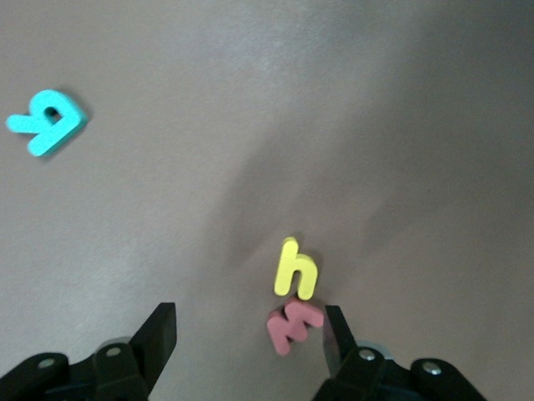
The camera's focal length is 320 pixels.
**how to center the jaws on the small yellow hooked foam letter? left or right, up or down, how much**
Move 25 millimetres to the right and 27 millimetres up to align with the small yellow hooked foam letter.

